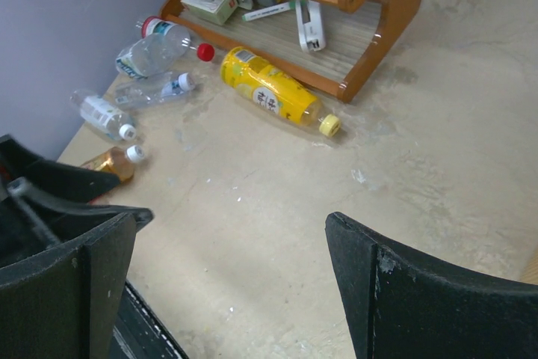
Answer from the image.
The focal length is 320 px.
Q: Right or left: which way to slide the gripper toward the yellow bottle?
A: right
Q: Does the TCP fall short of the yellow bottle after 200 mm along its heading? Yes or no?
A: yes
